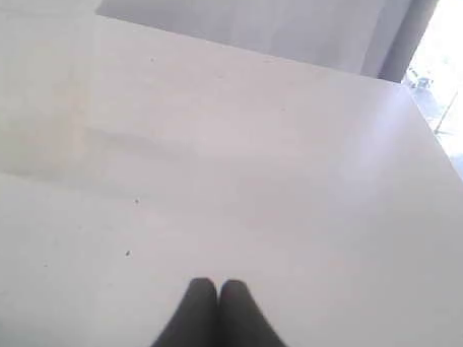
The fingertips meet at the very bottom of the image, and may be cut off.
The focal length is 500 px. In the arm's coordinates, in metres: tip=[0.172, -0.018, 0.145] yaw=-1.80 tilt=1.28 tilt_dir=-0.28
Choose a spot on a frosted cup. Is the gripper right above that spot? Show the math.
Frosted cup: at (27, 71)
Spot straight below the gripper: below the picture
Offset right in the picture ≈ -0.112 m
Offset up in the picture ≈ 0.236 m
Picture right, in the arm's axes = (cos(yaw), sin(yaw)) = (cos(-1.80), sin(-1.80)) = (-0.227, -0.974)
Picture up, in the arm's axes = (-sin(yaw), cos(yaw)) = (0.974, -0.227)
Move = offset right · picture right + offset up · picture up = -0.112 · (-0.227, -0.974) + 0.236 · (0.974, -0.227) = (0.255, 0.056) m
Goal = tip + move = (0.172, -0.018) + (0.255, 0.056) = (0.427, 0.038) m
Distance to move = √(0.255² + 0.056²) = 0.261 m
Lined up (within 0.02 m)? 0.261 ≥ 0.02, so no
